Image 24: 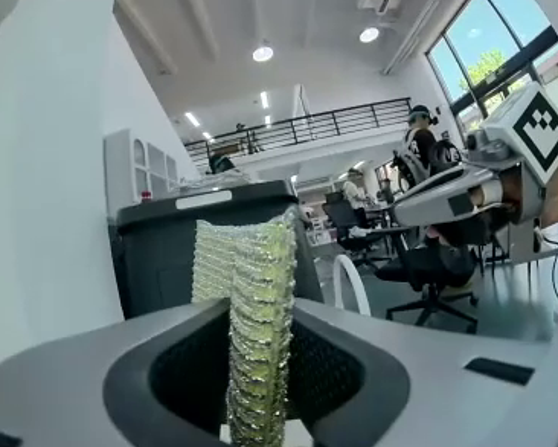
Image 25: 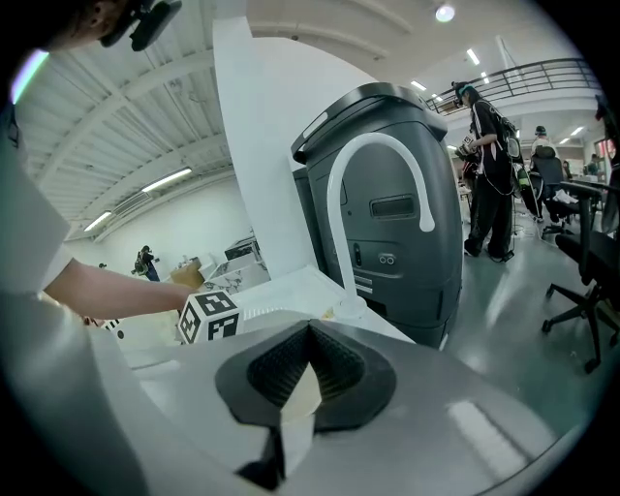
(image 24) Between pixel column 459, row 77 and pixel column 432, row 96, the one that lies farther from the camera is pixel column 432, row 96.
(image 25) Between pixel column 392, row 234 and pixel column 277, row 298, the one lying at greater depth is pixel column 277, row 298.
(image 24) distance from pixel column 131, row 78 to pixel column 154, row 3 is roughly three hundred sixty-seven centimetres
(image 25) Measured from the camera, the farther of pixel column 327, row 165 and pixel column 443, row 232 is pixel column 327, row 165.
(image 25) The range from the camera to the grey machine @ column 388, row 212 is thirty-seven centimetres.
